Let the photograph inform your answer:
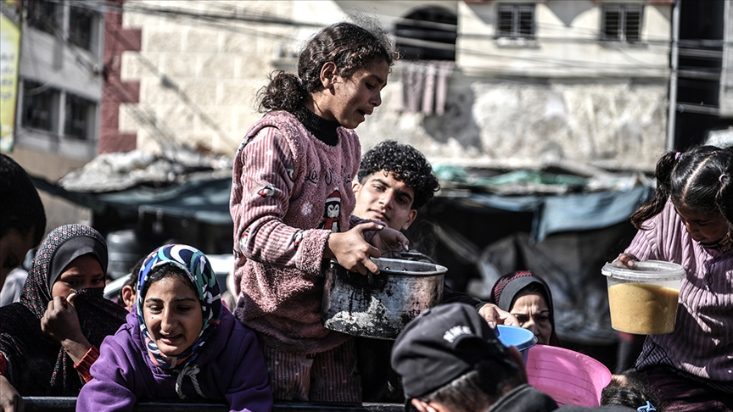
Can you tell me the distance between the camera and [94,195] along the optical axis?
39.9 feet

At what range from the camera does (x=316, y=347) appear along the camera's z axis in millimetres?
2592

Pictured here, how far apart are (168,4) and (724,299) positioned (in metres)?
13.4

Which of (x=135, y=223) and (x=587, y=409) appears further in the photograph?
(x=135, y=223)

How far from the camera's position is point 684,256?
3.03 m

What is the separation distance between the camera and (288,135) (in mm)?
2463

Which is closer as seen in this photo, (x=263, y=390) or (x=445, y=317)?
(x=445, y=317)

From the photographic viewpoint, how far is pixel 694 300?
9.74 feet

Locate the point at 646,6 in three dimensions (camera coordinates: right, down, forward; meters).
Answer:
(5.43, -3.87, 14.06)

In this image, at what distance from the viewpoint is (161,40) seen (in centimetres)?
1505

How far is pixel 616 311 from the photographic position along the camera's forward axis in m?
2.86

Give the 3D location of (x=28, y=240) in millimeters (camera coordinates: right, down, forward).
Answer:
(-1252, 127, 2688)

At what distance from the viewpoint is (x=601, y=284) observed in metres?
11.6

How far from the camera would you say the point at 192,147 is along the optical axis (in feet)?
49.8

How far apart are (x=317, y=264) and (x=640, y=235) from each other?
1650mm

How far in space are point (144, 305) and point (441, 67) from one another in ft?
40.6

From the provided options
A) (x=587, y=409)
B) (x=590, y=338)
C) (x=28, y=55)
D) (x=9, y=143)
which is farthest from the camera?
(x=28, y=55)

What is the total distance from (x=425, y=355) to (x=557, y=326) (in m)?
10.2

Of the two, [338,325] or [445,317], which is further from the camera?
[338,325]

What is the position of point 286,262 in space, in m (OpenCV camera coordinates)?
(-0.25, 0.18, 2.30)

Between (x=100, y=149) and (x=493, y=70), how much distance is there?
335 inches

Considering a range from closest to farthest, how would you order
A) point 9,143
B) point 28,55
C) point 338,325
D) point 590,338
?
1. point 338,325
2. point 590,338
3. point 9,143
4. point 28,55

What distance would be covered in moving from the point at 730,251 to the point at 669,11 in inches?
497
